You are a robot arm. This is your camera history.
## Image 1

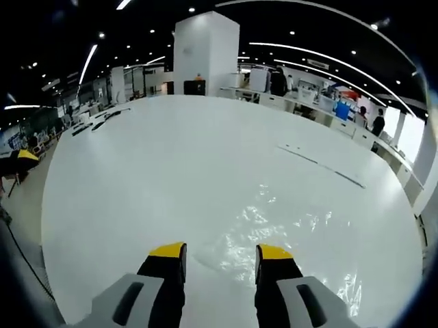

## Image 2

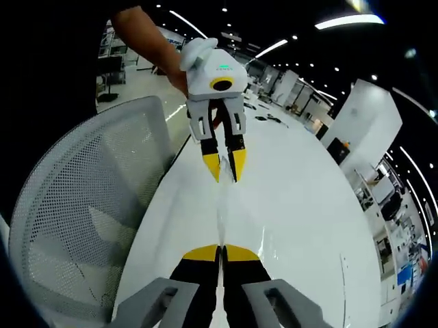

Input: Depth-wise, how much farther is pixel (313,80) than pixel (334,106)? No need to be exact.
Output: Compared with pixel (334,106), pixel (313,80) is farther from the lens by 1901 mm.
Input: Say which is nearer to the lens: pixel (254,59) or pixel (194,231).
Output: Between pixel (254,59) and pixel (194,231), the lens is nearest to pixel (194,231).
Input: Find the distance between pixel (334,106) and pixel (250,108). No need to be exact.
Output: Taking depth into account, pixel (334,106) and pixel (250,108) are 2692 mm apart.
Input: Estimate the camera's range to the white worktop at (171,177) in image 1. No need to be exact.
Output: From where the picture was taken, the white worktop at (171,177) in image 1 is about 258 mm away.
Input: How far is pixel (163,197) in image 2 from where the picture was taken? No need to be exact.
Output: In camera coordinates, pixel (163,197) in image 2 has a depth of 272 mm.
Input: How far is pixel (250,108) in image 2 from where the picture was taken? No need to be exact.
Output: The distance between the camera and pixel (250,108) in image 2 comes out to 1003 mm.
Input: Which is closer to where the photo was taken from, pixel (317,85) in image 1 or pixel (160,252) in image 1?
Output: Depth-wise, of pixel (317,85) in image 1 and pixel (160,252) in image 1, the nearer is pixel (160,252) in image 1.
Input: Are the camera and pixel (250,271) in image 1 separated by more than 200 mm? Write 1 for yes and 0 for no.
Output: 0
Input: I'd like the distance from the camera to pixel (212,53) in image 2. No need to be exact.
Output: From the lens, pixel (212,53) in image 2 is about 124 mm away.
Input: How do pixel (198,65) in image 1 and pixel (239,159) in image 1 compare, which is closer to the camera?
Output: Pixel (198,65) in image 1 and pixel (239,159) in image 1 differ in depth, and the closer of them is pixel (239,159) in image 1.
